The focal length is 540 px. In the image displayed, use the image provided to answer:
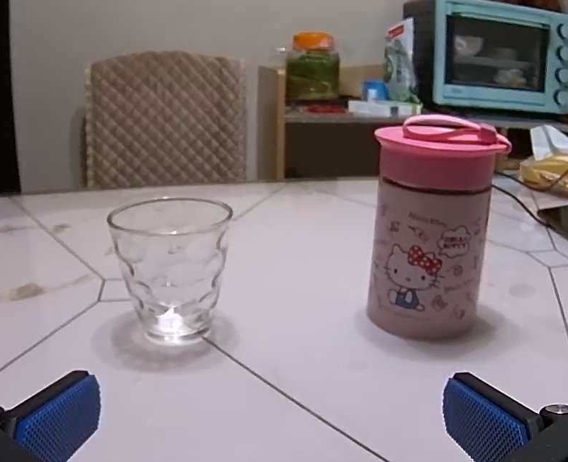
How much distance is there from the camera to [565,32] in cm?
126.6

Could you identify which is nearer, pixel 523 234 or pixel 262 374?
pixel 262 374

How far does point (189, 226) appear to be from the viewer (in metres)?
0.39

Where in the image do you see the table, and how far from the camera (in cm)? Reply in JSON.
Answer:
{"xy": [269, 403], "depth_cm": 30.3}

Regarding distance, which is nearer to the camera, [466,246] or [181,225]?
[466,246]

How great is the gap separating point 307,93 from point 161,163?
1.378 feet

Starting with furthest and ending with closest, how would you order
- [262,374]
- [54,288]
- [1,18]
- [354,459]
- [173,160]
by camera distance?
[1,18]
[173,160]
[54,288]
[262,374]
[354,459]

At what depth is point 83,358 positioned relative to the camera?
0.34 m

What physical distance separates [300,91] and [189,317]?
44.11 inches

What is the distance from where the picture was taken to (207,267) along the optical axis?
0.35 m

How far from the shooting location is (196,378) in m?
0.33

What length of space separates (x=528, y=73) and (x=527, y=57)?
4.6cm

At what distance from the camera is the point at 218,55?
1.36 m

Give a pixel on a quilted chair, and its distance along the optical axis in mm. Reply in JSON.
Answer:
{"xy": [165, 119], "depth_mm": 1348}

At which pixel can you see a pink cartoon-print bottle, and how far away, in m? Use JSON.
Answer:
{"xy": [428, 259], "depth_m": 0.354}

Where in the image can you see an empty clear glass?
[170,270]

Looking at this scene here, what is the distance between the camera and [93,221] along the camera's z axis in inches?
24.37

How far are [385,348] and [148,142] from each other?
1115 millimetres

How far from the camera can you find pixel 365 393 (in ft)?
1.02

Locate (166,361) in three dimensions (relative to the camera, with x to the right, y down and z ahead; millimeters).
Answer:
(-78, 86, 344)

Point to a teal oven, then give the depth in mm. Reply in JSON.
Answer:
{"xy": [493, 65], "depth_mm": 1325}

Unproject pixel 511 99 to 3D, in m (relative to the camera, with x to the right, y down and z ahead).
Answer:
(0.613, -0.357, 1.338)
